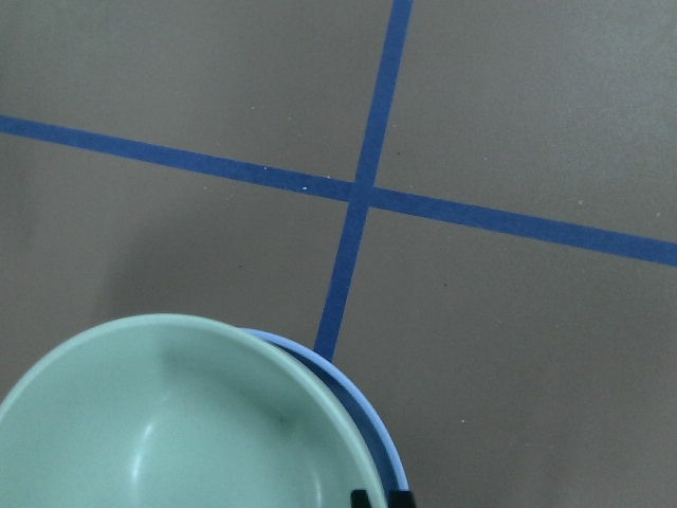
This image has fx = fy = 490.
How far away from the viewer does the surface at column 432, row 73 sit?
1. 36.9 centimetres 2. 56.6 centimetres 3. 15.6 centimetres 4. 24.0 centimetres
4
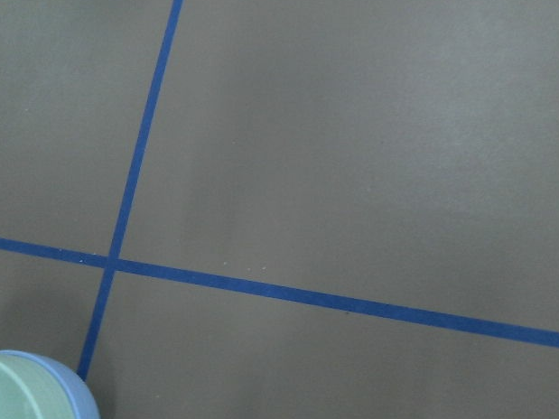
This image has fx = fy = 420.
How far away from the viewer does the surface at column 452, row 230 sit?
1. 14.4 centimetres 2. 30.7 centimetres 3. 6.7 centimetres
2
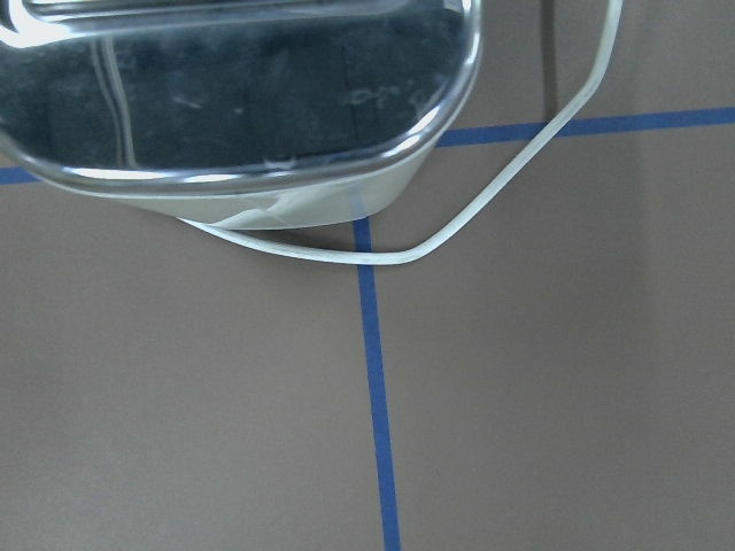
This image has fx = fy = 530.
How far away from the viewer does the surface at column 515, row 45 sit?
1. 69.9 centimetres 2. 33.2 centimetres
2
